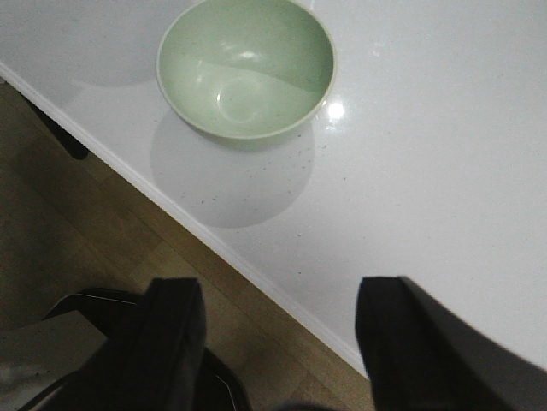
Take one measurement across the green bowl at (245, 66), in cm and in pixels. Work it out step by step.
True span ≈ 12.8 cm
Opposite edges: (157, 69), (334, 69)
Span in the image = 334 − 157 = 177 px
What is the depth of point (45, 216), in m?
1.179
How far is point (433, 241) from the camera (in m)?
0.327
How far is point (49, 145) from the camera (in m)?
1.255
